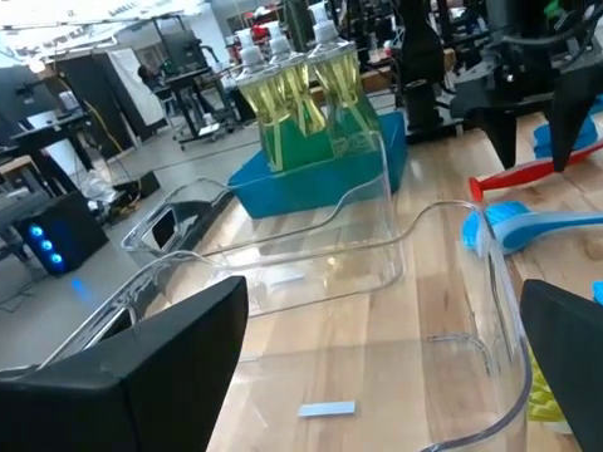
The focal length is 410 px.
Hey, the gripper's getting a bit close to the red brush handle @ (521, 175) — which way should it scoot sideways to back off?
left

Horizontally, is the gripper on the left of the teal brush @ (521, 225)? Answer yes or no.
yes

